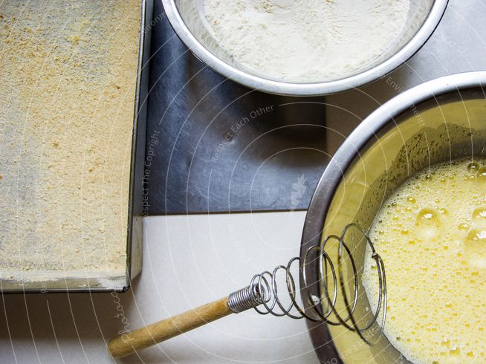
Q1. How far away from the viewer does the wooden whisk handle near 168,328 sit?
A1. 28.2 inches

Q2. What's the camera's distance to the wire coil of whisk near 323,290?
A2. 25.6 inches

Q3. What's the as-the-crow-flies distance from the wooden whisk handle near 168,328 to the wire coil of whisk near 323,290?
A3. 6.1 inches

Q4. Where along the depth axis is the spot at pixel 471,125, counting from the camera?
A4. 27.7 inches

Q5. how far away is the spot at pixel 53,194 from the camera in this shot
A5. 29.5 inches

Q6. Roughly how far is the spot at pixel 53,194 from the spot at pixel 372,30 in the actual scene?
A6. 13.0 inches

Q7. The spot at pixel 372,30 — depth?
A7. 29.6 inches

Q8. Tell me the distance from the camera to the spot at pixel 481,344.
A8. 27.2 inches

